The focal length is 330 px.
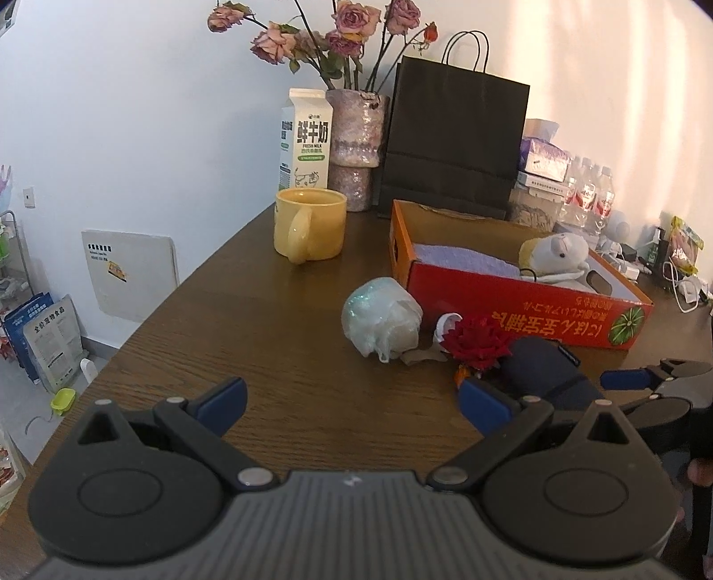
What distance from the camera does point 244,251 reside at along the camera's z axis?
43.7 cm

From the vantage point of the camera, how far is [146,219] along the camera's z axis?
2.709ft

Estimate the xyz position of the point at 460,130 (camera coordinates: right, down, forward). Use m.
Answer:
(0.201, -0.314, 0.548)

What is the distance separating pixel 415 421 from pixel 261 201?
694 mm

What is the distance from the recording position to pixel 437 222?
49.1 cm

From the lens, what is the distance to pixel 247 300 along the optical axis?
1.100 ft

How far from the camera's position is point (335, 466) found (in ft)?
0.615

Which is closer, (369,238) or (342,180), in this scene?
(369,238)

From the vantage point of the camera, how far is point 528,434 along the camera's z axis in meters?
0.071

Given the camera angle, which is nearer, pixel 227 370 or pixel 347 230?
pixel 227 370

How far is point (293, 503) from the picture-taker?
0.050 meters

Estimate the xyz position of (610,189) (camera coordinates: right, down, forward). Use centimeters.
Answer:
(63.5, -26.8, 60.9)

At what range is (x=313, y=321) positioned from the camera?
319mm

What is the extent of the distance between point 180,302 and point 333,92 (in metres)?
0.465

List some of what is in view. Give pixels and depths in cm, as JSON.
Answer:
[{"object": "yellow mug", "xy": [310, 230], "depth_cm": 40.5}, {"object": "milk carton", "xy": [305, 138], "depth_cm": 52.9}, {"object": "black paper bag", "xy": [455, 143], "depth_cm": 56.2}]

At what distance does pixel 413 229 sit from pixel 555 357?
311mm

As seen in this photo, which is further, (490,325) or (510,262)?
(510,262)

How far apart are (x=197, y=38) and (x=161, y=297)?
782mm
